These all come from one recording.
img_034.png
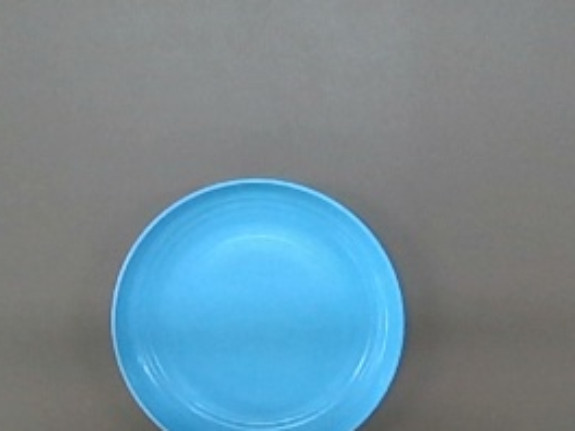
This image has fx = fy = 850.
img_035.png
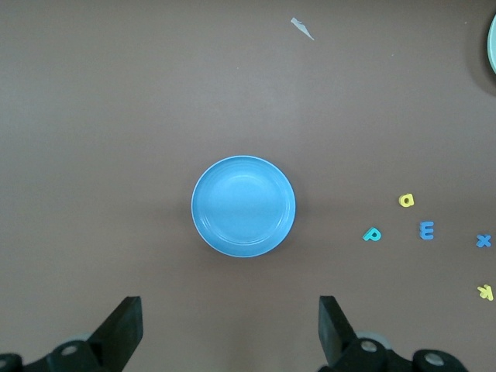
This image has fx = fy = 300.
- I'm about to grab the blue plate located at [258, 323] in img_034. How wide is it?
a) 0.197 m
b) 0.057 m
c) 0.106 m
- a) 0.197 m
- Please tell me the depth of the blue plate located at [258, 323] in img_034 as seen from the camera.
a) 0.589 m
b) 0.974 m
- a) 0.589 m
